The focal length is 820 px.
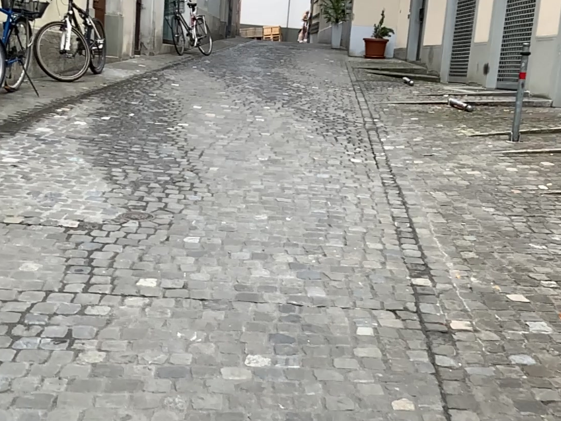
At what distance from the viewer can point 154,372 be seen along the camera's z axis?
2.70 metres

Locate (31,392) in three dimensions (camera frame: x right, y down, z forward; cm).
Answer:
(-77, 56, 254)

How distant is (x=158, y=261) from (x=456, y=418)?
1674mm

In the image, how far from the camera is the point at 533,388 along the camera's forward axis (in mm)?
2756

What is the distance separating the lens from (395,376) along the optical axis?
2782 mm

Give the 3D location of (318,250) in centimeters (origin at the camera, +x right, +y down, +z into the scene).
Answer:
(19, 20, 403)

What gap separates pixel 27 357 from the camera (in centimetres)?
276

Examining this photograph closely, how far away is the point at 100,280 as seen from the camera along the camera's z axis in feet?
11.3

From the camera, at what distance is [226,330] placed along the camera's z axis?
3057 millimetres

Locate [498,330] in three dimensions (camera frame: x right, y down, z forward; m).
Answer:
(0.87, 0.48, 3.23)

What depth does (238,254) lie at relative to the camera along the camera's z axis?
3888mm

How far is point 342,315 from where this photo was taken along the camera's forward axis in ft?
10.7

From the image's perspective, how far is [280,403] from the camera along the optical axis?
256cm
